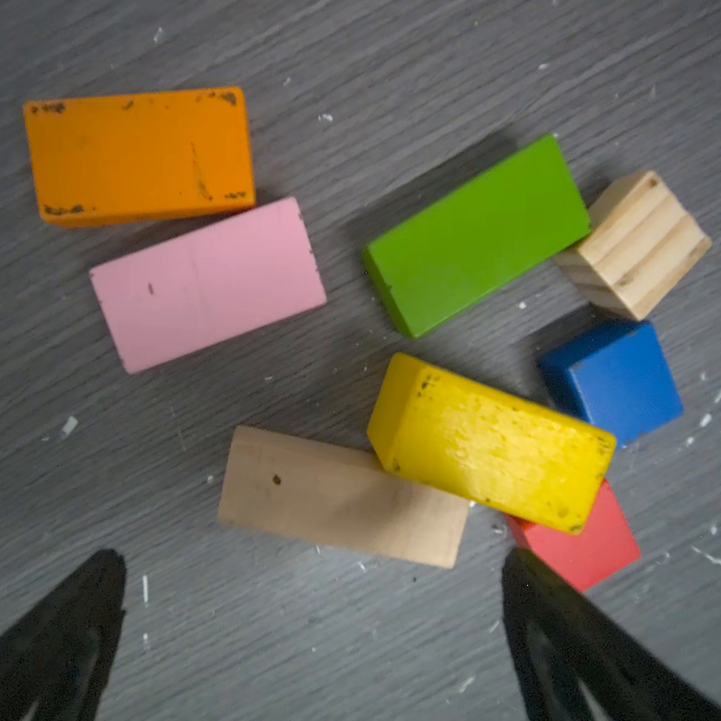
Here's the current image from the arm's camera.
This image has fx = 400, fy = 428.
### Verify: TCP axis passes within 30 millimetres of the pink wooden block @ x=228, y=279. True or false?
false

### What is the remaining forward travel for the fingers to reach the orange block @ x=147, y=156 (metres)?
0.058 metres

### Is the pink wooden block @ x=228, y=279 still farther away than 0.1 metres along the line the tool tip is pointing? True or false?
false

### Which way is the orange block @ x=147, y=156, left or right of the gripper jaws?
left

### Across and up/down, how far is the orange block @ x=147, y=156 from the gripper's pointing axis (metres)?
0.042 metres to the left, 0.082 metres up

